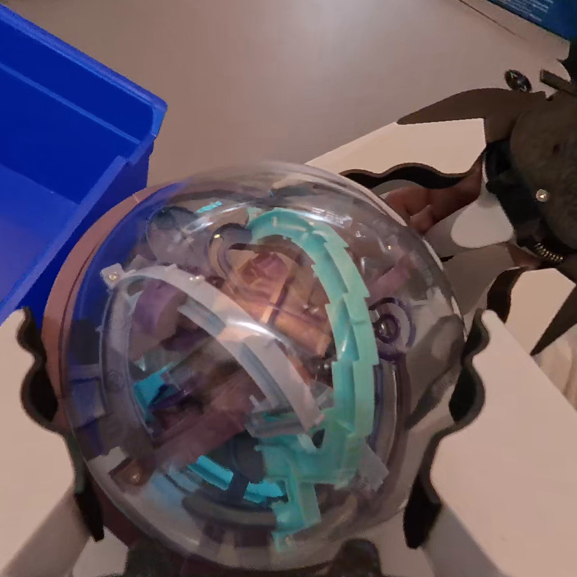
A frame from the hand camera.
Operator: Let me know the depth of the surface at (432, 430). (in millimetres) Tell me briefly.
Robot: The depth of the surface at (432, 430) is 127 mm.
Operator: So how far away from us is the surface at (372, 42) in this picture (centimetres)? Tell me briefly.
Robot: From the lens, the surface at (372, 42) is about 43 cm away.
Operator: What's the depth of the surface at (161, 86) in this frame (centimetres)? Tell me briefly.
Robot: Relative to the camera, the surface at (161, 86) sits at a depth of 32 cm.
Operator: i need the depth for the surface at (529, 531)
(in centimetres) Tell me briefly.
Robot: The depth of the surface at (529, 531) is 6 cm.
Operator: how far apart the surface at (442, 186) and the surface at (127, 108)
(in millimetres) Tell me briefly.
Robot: The distance separating the surface at (442, 186) and the surface at (127, 108) is roughly 150 mm.
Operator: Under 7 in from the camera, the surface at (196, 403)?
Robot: Yep.
